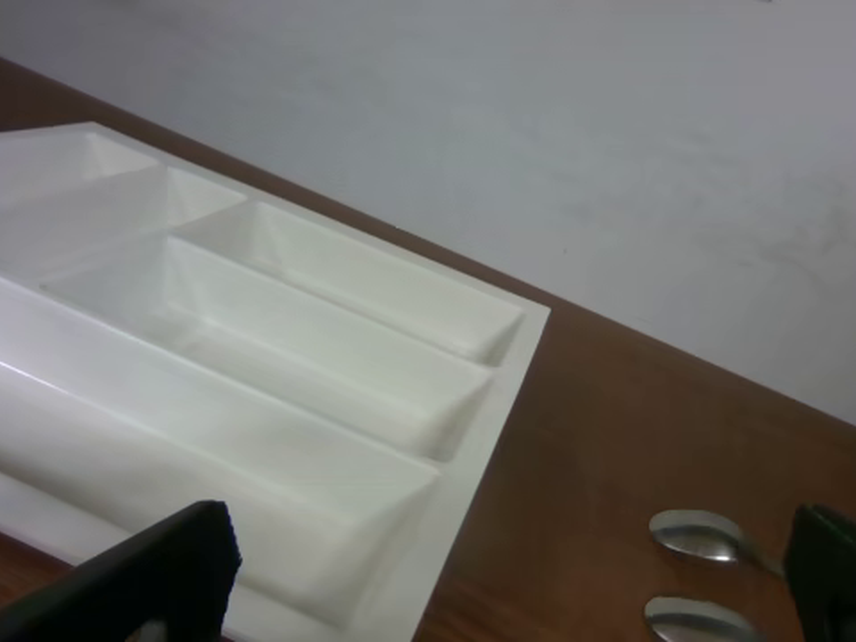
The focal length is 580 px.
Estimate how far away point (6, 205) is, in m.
0.366
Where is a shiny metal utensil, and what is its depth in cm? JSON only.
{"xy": [698, 534], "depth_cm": 37.1}
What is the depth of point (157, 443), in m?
0.300
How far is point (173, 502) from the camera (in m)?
0.274
